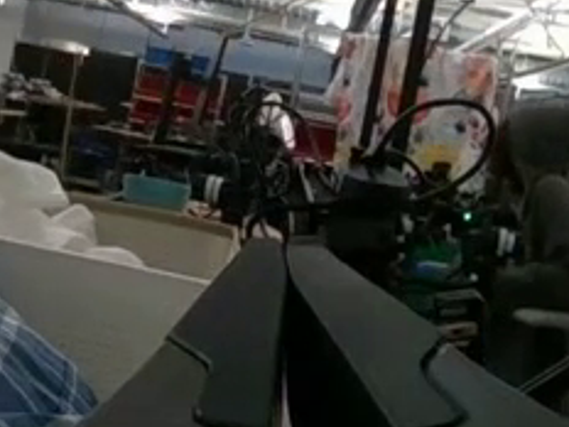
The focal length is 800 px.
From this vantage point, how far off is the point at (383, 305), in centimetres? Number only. 8.4
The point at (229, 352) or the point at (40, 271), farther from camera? point at (40, 271)
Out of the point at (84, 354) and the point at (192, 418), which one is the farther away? point at (84, 354)
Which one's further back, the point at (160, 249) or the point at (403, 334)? point at (160, 249)
